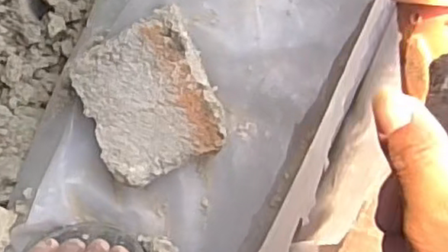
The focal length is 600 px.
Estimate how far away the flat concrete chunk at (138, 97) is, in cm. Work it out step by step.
Opposite edges: (117, 33), (180, 168)
Physical size ≈ 11.4 cm
Size in pixels = √((180 - 117)² + (168 - 33)²) = 149 px
Distance = focal length × physical size / size in pixels = 600 × 11.4 / 149 = 45.9 cm
